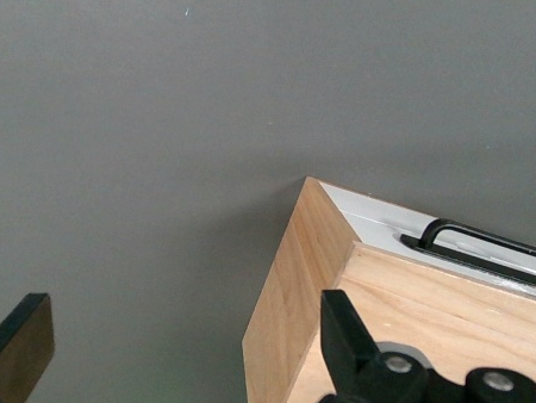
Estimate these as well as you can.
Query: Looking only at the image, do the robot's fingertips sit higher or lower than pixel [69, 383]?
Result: Higher.
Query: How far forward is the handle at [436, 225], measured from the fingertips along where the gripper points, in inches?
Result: Approximately 10.9 in.
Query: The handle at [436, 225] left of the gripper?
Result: no
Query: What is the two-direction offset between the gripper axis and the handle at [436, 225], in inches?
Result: Right: 8.7 in, down: 1.5 in.
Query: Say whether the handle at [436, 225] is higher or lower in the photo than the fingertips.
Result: Higher.
